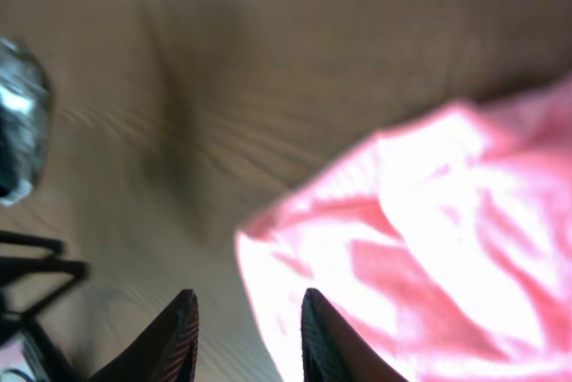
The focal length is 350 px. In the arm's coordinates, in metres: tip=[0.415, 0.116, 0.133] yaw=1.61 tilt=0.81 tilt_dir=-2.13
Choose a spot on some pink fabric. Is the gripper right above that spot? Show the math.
Pink fabric: pixel (435, 232)
Spot straight below the gripper: (412, 246)
Offset right in the image ≈ 0.012 m
Offset up in the image ≈ 0.011 m
Image right, in the arm's axes = (cos(yaw), sin(yaw)) = (cos(1.61), sin(1.61)) = (-0.039, 0.999)
Image up, in the arm's axes = (-sin(yaw), cos(yaw)) = (-0.999, -0.039)
Move = offset right * image right + offset up * image up = 0.012 * (-0.039, 0.999) + 0.011 * (-0.999, -0.039) = (-0.011, 0.012) m
Goal = tip + move = (0.415, 0.116) + (-0.011, 0.012) = (0.404, 0.128) m
Distance to move = sqrt((-0.011)^2 + 0.012^2) = 0.016 m
Lined up (within 0.02 m)? 0.016 < 0.02, so yes
